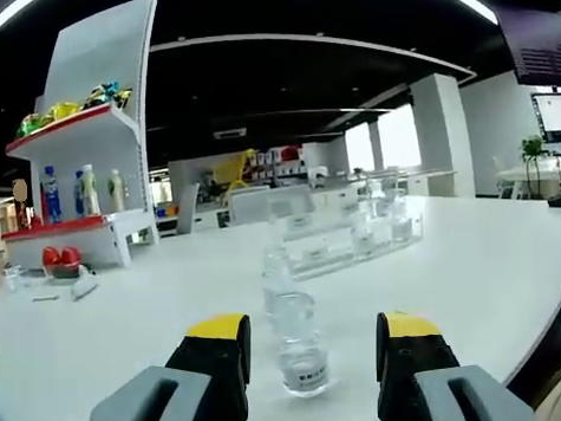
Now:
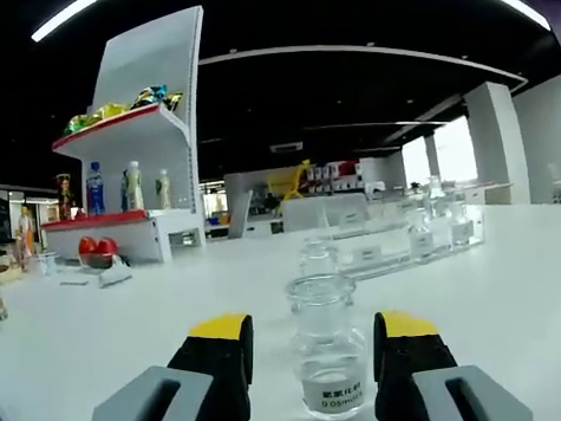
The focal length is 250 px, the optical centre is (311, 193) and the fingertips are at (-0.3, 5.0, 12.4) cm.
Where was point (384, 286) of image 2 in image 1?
[330, 283]
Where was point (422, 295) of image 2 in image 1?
[365, 290]
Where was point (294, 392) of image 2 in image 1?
[277, 378]
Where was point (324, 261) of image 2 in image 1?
[284, 272]
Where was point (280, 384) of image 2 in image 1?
[265, 374]
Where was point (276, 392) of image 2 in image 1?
[261, 380]
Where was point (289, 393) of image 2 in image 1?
[273, 379]
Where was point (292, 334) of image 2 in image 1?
[269, 332]
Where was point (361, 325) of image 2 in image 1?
[320, 325]
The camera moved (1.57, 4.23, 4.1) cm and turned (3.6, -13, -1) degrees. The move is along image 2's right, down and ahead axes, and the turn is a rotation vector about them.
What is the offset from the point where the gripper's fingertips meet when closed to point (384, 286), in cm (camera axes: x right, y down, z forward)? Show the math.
In image 1: (330, 283)
Lens distortion: too large to triangulate
Depth by eye ≈ 33.3 cm
Right of the camera ≈ 10.5 cm
Down from the camera ≈ 13.5 cm
From the fingertips = (right, down, depth) - fingertips = (10.5, 13.5, 33.3) - (-0.3, 5.0, 12.4) = (10.8, 8.5, 20.9) cm
Would the fingertips close on that exact spot? no
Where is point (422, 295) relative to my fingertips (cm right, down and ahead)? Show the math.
In image 1: (365, 290)
Lens distortion: too large to triangulate
Depth by eye ≈ 27.3 cm
Right of the camera ≈ 13.9 cm
Down from the camera ≈ 12.7 cm
From the fingertips = (right, down, depth) - fingertips = (13.9, 12.7, 27.3) - (-0.3, 5.0, 12.4) = (14.2, 7.7, 14.9) cm
Would the fingertips close on that exact spot? no
